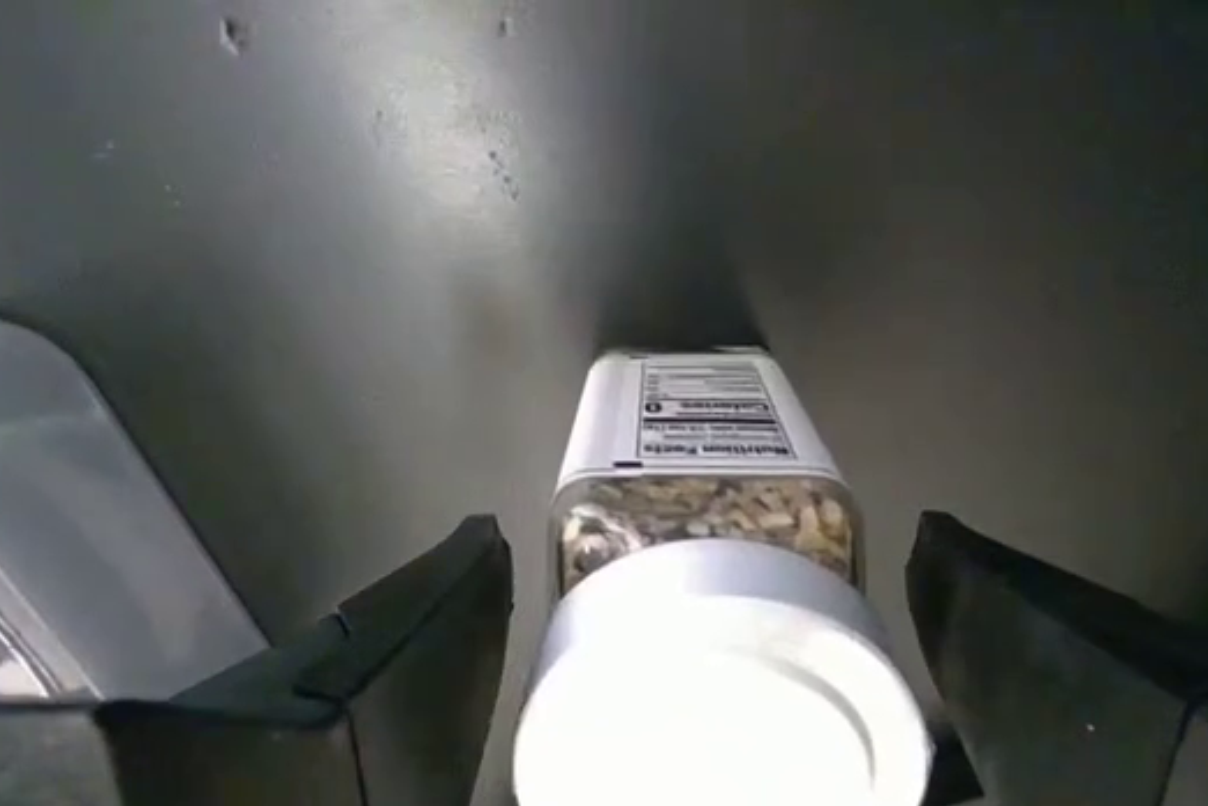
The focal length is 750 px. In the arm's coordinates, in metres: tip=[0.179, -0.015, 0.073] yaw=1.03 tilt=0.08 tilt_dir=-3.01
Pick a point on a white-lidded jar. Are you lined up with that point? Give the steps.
White-lidded jar: at (704, 626)
Where the gripper would land: (707, 560)
Gap right in the picture ≈ -0.002 m
Gap up in the picture ≈ 0.007 m (as if seen from straight overhead; perspective puts the point's pixel below the landing spot)
Picture right, in the arm's axes = (cos(yaw), sin(yaw)) = (cos(1.03), sin(1.03)) = (0.515, 0.857)
Picture up, in the arm's axes = (-sin(yaw), cos(yaw)) = (-0.857, 0.515)
Move = gap right · picture right + gap up · picture up = -0.002 · (0.515, 0.857) + 0.007 · (-0.857, 0.515) = (-0.007, 0.002) m
New position = tip + move = (0.179, -0.015) + (-0.007, 0.002) = (0.172, -0.013) m
Length of the move = √((-0.007)² + 0.002²) = 0.007 m
Lined up (within 0.02 m)? 0.007 < 0.02, so yes
